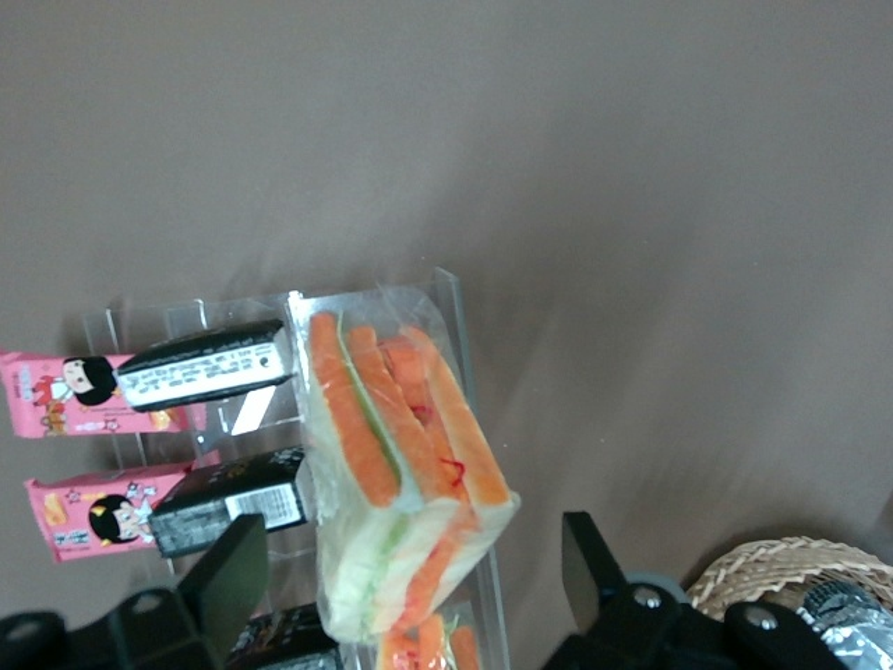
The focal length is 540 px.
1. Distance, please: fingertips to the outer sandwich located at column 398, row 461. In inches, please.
0.7
